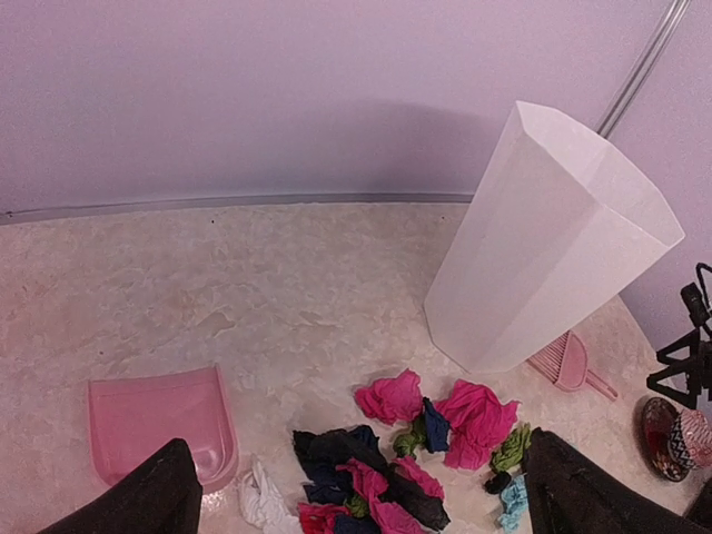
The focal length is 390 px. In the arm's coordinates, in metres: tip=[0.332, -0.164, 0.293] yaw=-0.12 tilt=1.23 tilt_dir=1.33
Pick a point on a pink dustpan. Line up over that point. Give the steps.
Pink dustpan: pixel (137, 414)
Spot straight below the gripper: (268, 533)
Offset right in the image: about -0.139 m
Offset up in the image: about 0.094 m
Image right, in the arm's axes = (cos(yaw), sin(yaw)) = (cos(-0.12), sin(-0.12)) = (0.993, -0.120)
Image up, in the arm's axes = (-sin(yaw), cos(yaw)) = (0.120, 0.993)
Move = offset right * image right + offset up * image up = -0.139 * (0.993, -0.120) + 0.094 * (0.120, 0.993) = (-0.127, 0.110) m
Goal = tip + move = (0.332, -0.164) + (-0.127, 0.110) = (0.205, -0.054) m
Length of the move = sqrt((-0.127)^2 + 0.110^2) = 0.168 m
Already lined up (within 0.02 m)? 0.168 >= 0.02, so no
